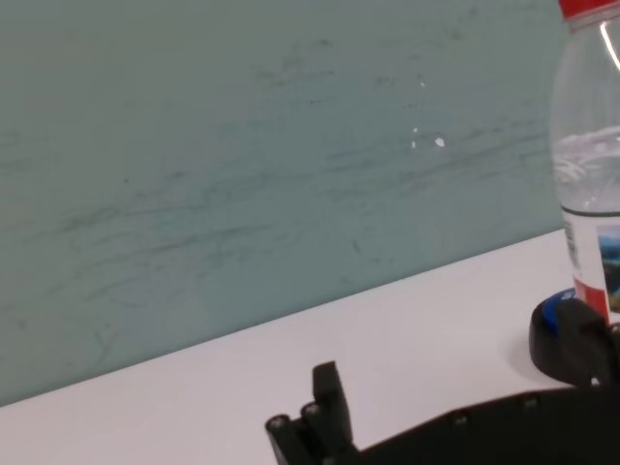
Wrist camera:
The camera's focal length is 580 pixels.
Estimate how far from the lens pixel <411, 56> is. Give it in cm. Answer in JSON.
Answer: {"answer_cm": 54.0}
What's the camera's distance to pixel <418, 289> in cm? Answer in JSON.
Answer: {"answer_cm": 55.5}
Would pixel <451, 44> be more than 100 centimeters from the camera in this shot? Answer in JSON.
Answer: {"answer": false}
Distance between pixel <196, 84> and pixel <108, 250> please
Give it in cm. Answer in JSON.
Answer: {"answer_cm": 16.8}
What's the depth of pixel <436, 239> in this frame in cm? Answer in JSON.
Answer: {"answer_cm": 58.9}
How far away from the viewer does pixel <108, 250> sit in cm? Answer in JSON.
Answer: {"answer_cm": 53.0}
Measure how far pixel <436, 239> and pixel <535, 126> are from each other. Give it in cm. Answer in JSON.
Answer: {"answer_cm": 14.7}
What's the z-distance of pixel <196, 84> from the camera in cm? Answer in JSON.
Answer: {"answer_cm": 51.0}
